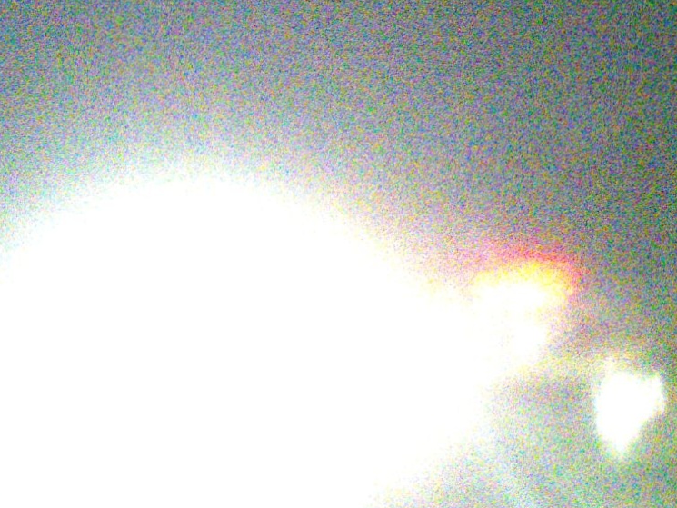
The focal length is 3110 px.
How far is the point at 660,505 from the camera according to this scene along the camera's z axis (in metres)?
23.1

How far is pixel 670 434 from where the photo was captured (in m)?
28.6

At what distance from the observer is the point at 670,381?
2860cm

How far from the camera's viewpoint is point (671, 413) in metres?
28.6

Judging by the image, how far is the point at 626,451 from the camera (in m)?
28.6
